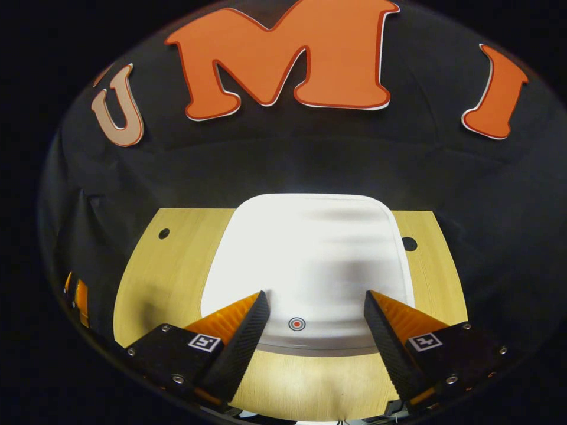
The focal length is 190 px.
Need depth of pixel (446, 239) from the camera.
45.5 centimetres
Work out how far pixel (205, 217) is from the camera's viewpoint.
60.2 centimetres
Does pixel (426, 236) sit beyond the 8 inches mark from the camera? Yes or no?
yes
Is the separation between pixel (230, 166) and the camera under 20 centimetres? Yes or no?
no
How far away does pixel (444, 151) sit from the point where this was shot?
25.1 centimetres
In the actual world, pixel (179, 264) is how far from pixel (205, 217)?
19.8 centimetres
